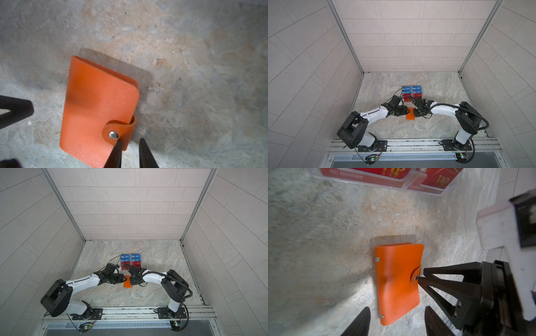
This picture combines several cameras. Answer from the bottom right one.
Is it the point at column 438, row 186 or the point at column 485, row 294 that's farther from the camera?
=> I think the point at column 438, row 186.
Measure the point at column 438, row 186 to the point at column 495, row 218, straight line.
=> 0.123 metres
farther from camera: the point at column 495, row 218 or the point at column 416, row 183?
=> The point at column 416, row 183 is further.
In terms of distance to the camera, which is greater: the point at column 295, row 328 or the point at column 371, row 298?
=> The point at column 371, row 298 sits farther back.
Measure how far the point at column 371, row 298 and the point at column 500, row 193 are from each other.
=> Somewhere around 0.716 metres.
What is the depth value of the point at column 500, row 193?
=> 0.456 metres or so.
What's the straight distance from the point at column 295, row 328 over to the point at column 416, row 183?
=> Straight line: 0.200 metres.
